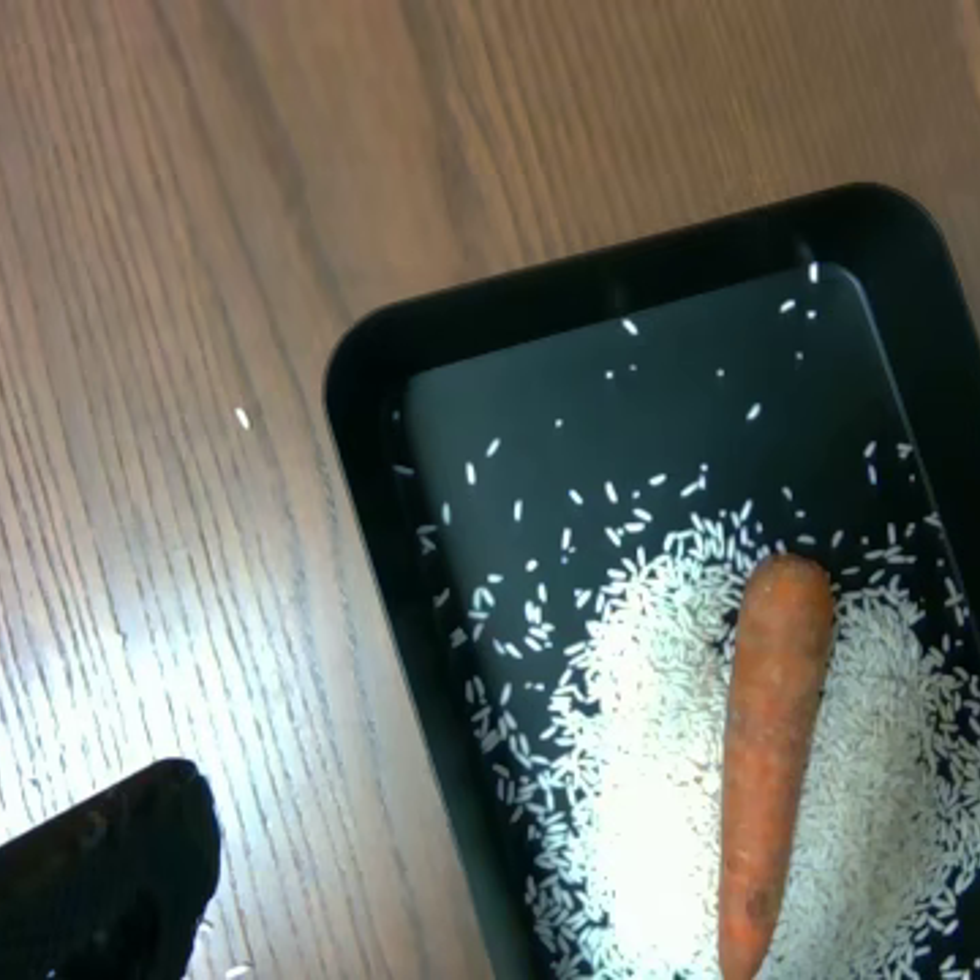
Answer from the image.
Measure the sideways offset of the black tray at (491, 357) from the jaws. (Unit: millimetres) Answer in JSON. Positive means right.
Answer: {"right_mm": -41}
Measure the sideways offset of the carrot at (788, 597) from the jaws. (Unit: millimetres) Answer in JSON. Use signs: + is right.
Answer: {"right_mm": 49}
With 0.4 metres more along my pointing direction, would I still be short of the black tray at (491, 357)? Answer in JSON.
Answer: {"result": false}
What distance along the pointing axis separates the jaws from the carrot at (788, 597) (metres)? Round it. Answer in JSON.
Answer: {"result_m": 0.15}
